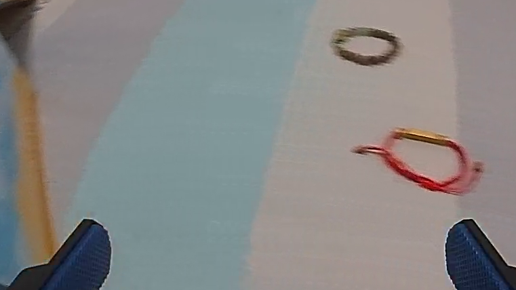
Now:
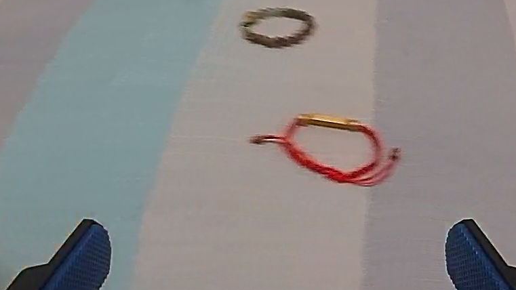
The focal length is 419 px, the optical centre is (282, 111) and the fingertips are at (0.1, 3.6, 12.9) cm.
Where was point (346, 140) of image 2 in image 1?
[437, 153]
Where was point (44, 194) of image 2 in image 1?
[145, 195]
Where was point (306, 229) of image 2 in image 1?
[406, 232]
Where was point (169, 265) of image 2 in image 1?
[282, 266]
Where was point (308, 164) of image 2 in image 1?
[406, 174]
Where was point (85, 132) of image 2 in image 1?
[187, 136]
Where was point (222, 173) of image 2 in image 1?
[328, 180]
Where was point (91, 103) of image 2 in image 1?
[190, 108]
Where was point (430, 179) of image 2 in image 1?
[507, 191]
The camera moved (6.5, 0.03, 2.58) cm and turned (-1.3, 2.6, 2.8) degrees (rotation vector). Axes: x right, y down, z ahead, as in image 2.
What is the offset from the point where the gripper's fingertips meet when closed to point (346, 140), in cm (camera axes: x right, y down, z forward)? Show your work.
In image 1: (437, 153)
Lens distortion: too large to triangulate
Estimated depth ≈ 30.0 cm
Right of the camera = (x - centre x) × depth / focal length = (346 - 282) × 30.0 / 419 = 4.6 cm
Down from the camera = (y - centre y) × depth / focal length = (140 - 111) × 30.0 / 419 = 2.1 cm
Offset = (right, down, depth) - fingertips = (4.6, 2.1, 30.0) - (0.1, 3.6, 12.9) = (4.5, -1.5, 17.1) cm
Would the fingertips close on that exact spot? no
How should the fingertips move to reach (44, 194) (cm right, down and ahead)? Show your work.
In image 1: (145, 195)
Lens distortion: too large to triangulate
Estimated depth ≈ 27.8 cm
Right of the camera ≈ -18.2 cm
Down from the camera ≈ 6.3 cm
Offset = (right, down, depth) - fingertips = (-18.2, 6.3, 27.8) - (0.1, 3.6, 12.9) = (-18.3, 2.7, 14.9) cm
Would the fingertips close on that exact spot? no
